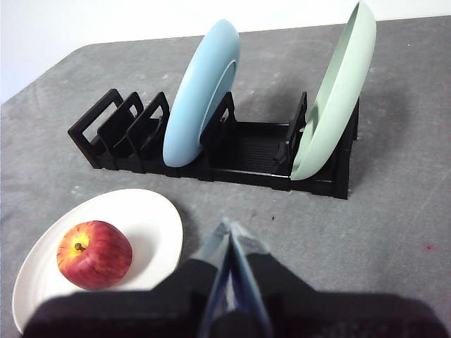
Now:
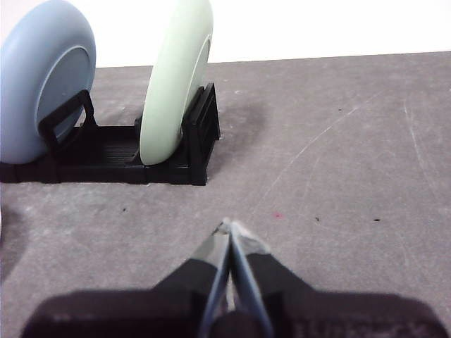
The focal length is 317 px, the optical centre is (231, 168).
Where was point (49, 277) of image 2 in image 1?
hidden
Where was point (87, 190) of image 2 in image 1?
[237, 192]
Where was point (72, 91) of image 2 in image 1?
[221, 98]
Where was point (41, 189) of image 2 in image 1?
[199, 187]
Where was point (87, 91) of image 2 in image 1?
[230, 92]
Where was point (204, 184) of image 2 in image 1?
[345, 197]
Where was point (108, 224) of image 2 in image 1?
[261, 232]
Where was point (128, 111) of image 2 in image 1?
[258, 96]
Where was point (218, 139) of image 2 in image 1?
[355, 139]
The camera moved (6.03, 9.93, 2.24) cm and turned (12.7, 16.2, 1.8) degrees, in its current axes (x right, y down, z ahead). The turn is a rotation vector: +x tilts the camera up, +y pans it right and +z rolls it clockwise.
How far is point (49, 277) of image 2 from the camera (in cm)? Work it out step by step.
Same point in image 1: hidden, so can't triangulate
Depth ~ 26.8 cm
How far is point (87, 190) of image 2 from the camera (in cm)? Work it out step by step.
Same point in image 1: (237, 192)
Lens distortion: small
Without the rotation = (237, 192) rotated by (-12.7, -16.2, -1.8) degrees = (145, 269)
Disparity in y = 269 - 190 = 79 px
Pixels from centre = 269 - 168 = 101 px
Depth = (focal length * move down - pixels from centre * move ahead) / disparity = (317 * 9.93 - 101 * 2.24) / 79 = (3147.81 - 226.24) / 79 = 2921.57 / 79 = 37.0 cm
